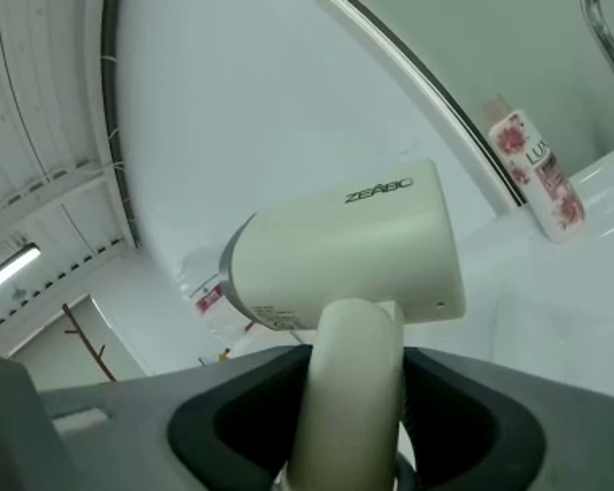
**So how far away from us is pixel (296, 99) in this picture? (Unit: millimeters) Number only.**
486

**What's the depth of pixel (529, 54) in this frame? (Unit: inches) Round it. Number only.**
10

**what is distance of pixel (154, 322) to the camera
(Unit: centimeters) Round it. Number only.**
353

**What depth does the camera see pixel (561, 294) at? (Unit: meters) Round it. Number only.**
0.18

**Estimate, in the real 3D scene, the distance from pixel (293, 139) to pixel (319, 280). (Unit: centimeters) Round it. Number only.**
53

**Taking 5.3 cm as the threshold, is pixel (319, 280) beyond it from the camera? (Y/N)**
Y

